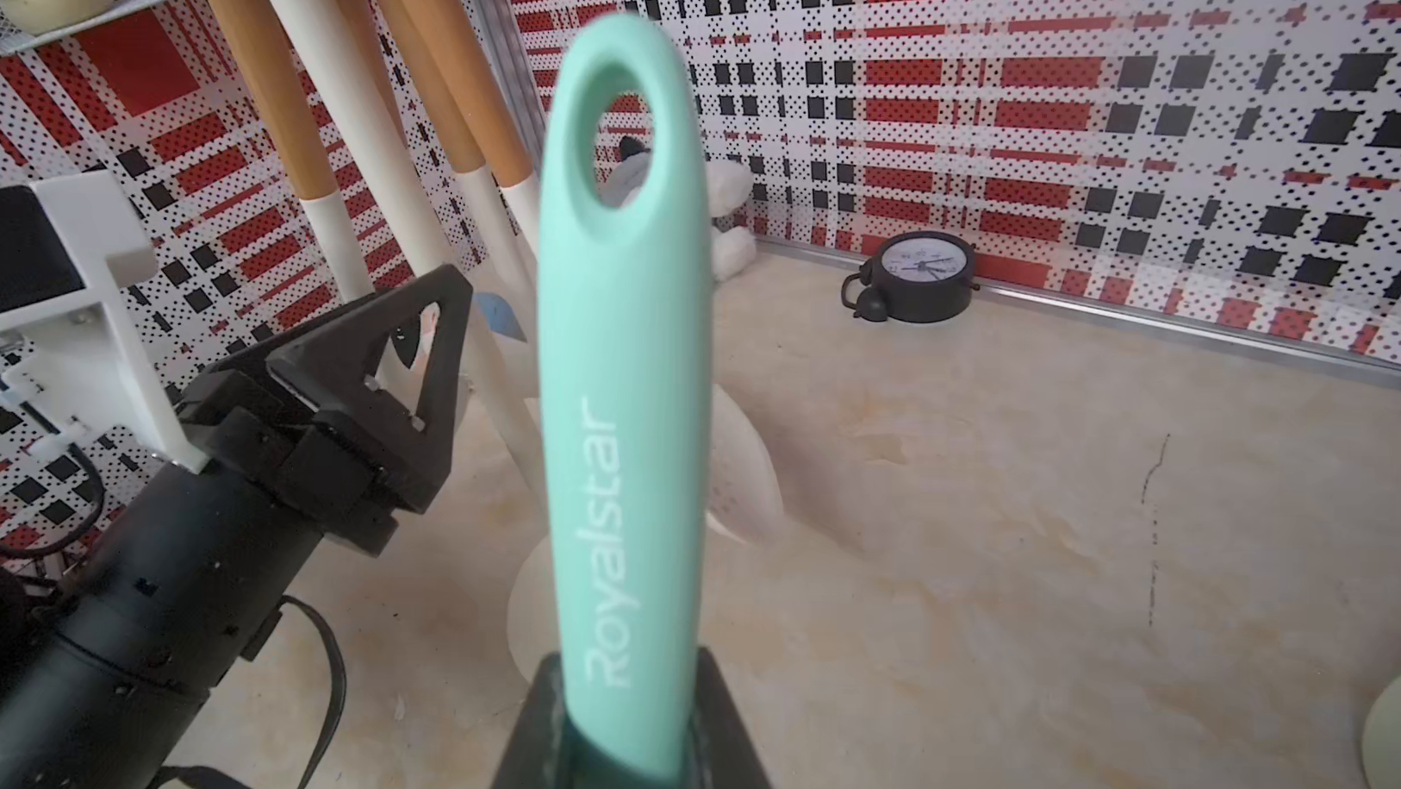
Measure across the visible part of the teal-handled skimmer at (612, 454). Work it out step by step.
Real span ≈ 2.1 cm
Edges: (544, 454), (706, 454)
Apparent span = 706 - 544 = 162 px
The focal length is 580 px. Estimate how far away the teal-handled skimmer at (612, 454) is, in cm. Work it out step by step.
Distance from the camera = focal length · real span / apparent span = 580 · 2.1 / 162 = 7.5 cm
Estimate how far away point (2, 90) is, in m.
0.497
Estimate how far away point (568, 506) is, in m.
0.077
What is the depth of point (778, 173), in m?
0.692
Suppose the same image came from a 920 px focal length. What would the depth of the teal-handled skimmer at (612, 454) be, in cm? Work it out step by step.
Distance from the camera = focal length · real span / apparent span = 920 · 2.1 / 162 = 11.9 cm
